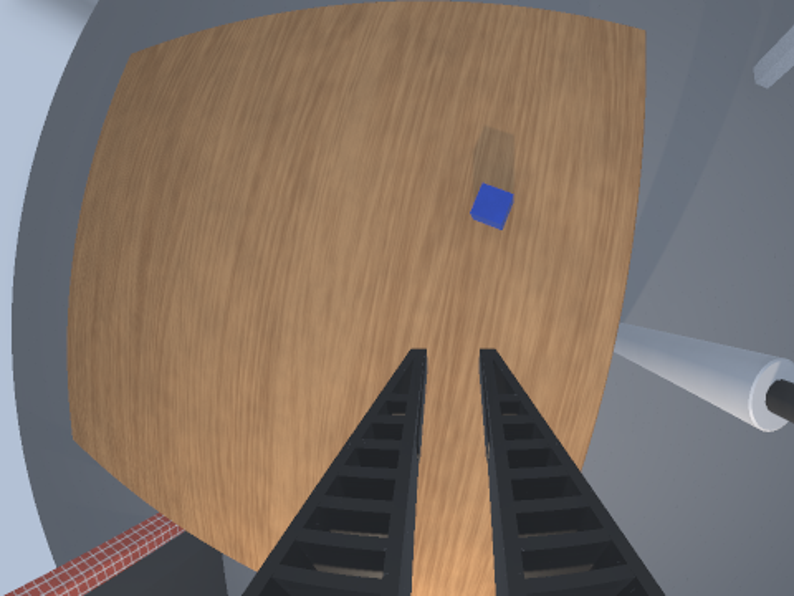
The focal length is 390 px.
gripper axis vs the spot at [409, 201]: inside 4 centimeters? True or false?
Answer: False.
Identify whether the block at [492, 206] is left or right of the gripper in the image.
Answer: Right.
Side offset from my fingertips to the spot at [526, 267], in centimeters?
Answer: 7.6 centimeters right.
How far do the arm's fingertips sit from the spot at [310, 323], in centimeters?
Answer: 34.0 centimeters.
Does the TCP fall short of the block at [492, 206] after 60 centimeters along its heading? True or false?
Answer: False.
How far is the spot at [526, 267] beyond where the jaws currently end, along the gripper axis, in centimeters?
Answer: 25.1 centimeters.
